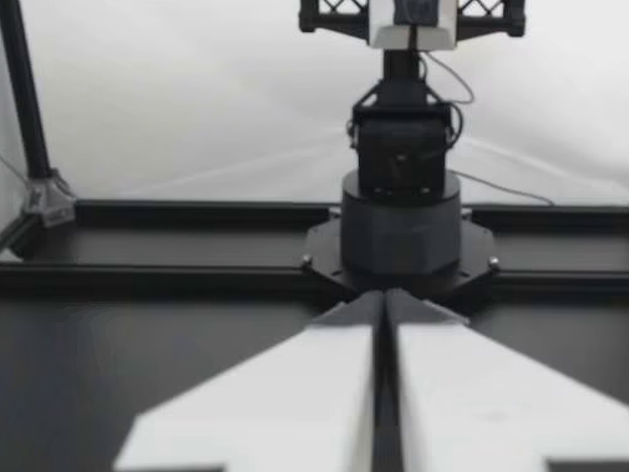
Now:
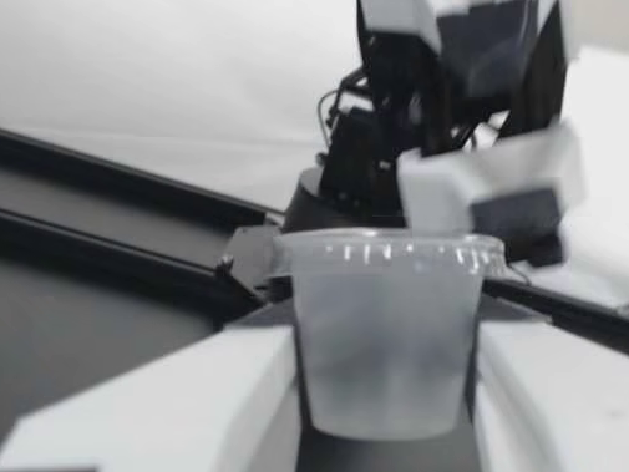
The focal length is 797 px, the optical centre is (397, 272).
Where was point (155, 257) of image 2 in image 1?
[256, 270]
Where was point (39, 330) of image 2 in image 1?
[195, 345]
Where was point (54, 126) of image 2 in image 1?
[153, 182]
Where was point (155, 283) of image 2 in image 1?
[261, 288]
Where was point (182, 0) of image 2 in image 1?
[219, 56]
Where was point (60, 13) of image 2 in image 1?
[133, 96]
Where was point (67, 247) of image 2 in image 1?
[195, 280]
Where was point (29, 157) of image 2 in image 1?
[145, 215]
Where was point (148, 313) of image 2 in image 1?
[263, 312]
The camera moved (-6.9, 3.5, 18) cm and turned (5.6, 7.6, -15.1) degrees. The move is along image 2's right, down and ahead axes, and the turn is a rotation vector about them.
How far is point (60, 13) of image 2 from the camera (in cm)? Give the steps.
Same point in image 1: (133, 96)
Lens distortion: small
Corrected for the turn = (133, 96) rotated by (-5.6, -7.6, 15.1) degrees = (66, 91)
Shift in y = 91 - 13 = 78 px
Pixels from centre = 91 - 272 = -181 px
Depth = (focal length * move down - pixels from centre * move ahead) / shift = (797 * 3.5 - (-181) * 18) / 78 = (2789.5 - (-3258)) / 78 = 6047.5 / 78 = 77.5 cm
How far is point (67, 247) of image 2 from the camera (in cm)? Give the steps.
Same point in image 1: (195, 280)
Lens distortion: small
Corrected for the turn = (195, 280) rotated by (-5.6, -7.6, 15.1) degrees = (73, 290)
Shift in y = 290 - 247 = 43 px
Pixels from centre = 290 - 272 = 18 px
Depth = (focal length * move down - pixels from centre * move ahead) / shift = (797 * 3.5 - 18 * 18) / 43 = (2789.5 - 324) / 43 = 2465.5 / 43 = 57.3 cm
